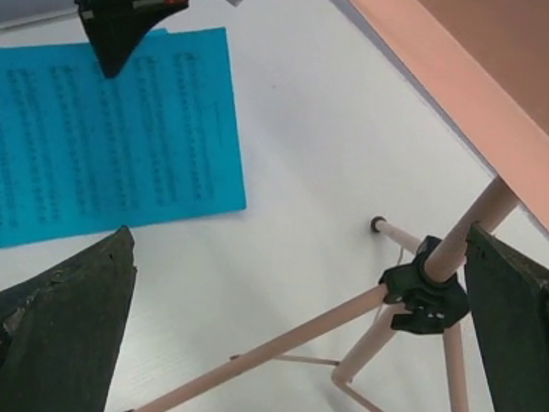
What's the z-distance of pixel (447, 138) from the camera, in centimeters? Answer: 82.6 centimeters
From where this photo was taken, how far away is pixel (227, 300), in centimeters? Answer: 63.2 centimeters
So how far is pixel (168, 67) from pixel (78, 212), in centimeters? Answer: 18.6 centimeters
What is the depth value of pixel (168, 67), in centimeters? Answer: 63.7 centimeters
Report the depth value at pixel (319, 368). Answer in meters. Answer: 0.608 meters
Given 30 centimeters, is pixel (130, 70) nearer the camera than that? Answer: nope
